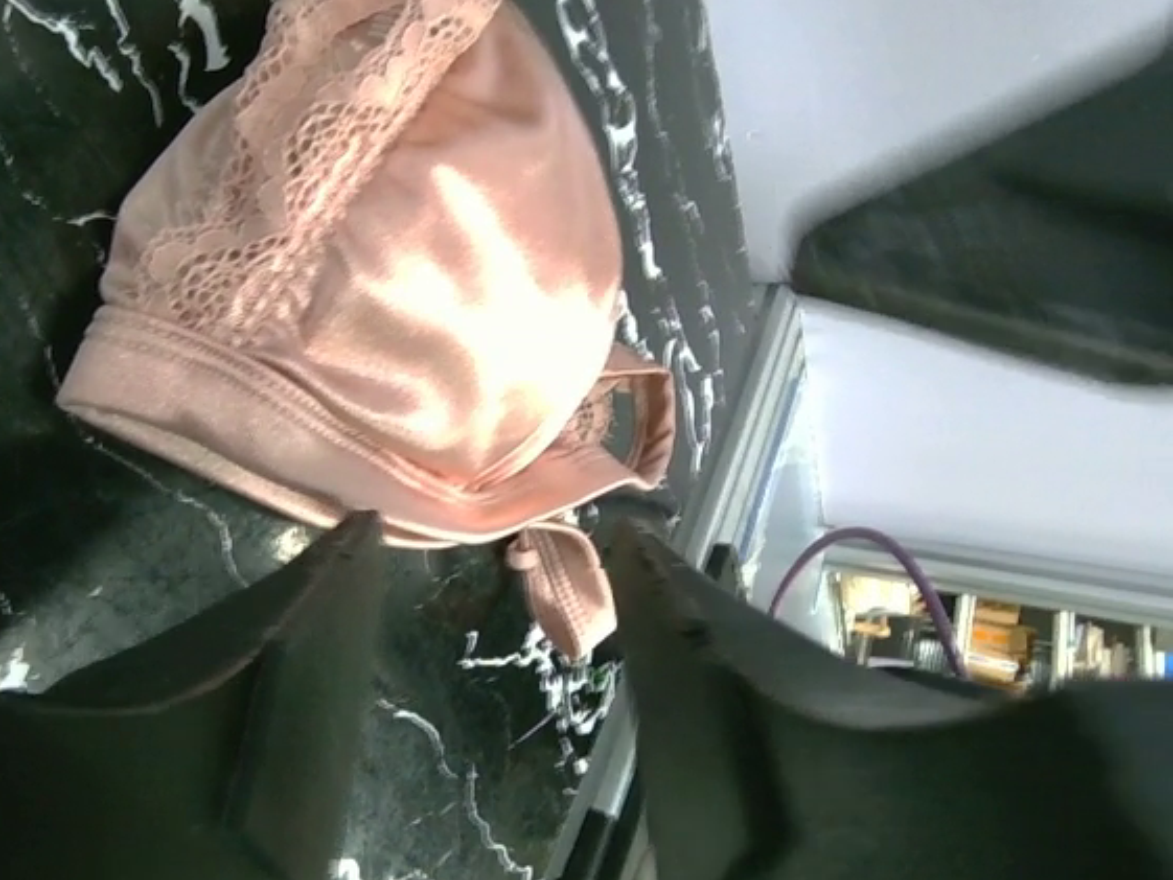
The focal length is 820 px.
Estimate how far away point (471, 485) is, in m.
0.192
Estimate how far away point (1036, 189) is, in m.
0.139
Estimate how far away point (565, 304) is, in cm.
17.2
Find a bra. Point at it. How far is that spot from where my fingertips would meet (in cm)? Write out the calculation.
Where the fingertips would meet: at (496, 527), depth: about 14.9 cm
Bra: at (402, 268), depth: about 14.5 cm
Forward = object depth - fingertip depth = 14.5 - 14.9 = -0.4 cm
Right of the fingertips: about -1.7 cm
Down from the fingertips: about -4.7 cm
Straight-line distance = sqrt(forward^2 + right^2 + down^2) = sqrt((-0.4)^2 + (-1.7)^2 + (-4.7)^2) = 5.0 cm
